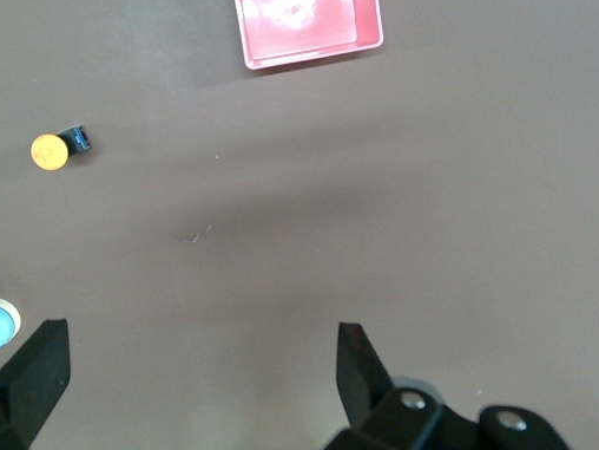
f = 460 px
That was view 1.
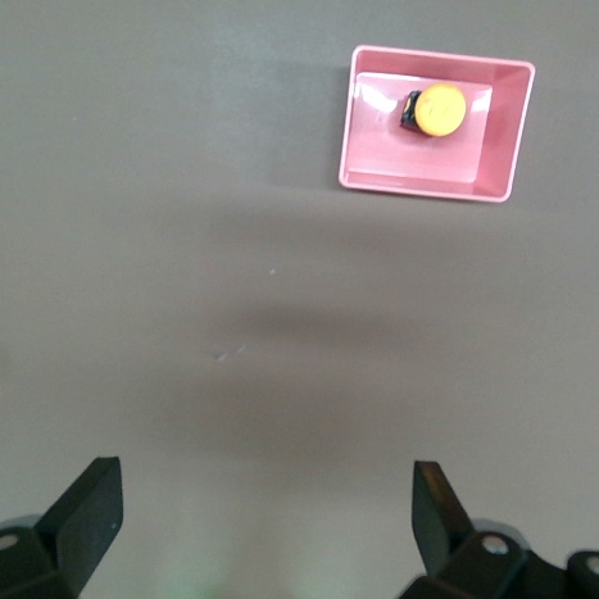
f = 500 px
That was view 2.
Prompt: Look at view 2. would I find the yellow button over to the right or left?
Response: right

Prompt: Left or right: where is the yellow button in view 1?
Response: left

